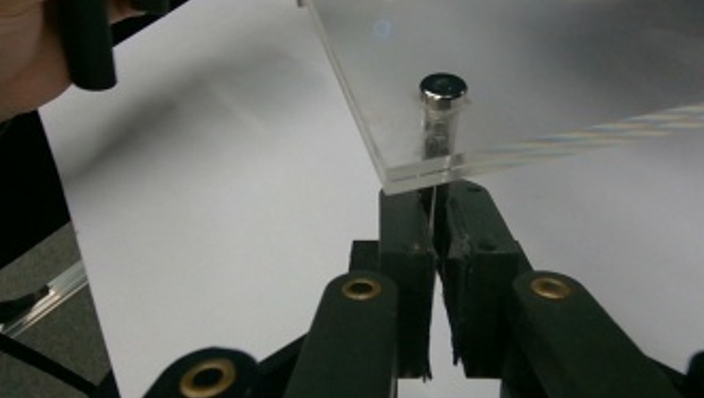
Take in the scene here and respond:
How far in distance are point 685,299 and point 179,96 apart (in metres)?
0.306

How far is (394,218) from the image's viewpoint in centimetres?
8.4

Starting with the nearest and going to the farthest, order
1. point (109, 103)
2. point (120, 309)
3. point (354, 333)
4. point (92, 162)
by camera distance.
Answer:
point (354, 333), point (120, 309), point (92, 162), point (109, 103)

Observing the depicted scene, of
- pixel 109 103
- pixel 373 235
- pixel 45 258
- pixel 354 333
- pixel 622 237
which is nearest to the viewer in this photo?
pixel 354 333

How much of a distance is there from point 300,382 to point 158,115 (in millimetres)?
300

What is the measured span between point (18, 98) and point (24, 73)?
17mm

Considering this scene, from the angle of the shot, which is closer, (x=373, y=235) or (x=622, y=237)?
(x=622, y=237)

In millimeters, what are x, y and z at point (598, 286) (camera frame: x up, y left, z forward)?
(-29, -82, 148)

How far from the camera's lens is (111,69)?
0.281 metres

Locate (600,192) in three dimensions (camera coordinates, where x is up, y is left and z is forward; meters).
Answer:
(0.002, -0.094, 0.168)

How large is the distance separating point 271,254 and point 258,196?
0.124ft

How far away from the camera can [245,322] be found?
0.190m

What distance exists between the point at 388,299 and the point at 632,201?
0.447 feet

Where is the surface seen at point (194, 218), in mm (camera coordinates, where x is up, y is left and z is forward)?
(-9, 78, 240)

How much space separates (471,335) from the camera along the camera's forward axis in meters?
0.074

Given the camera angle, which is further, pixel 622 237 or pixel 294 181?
pixel 294 181

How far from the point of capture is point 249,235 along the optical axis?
0.718 ft

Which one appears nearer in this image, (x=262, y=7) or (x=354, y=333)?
(x=354, y=333)

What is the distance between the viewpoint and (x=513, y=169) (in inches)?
7.41

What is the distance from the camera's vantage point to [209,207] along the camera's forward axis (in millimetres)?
241

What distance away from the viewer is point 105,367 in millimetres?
981

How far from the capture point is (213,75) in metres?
0.326
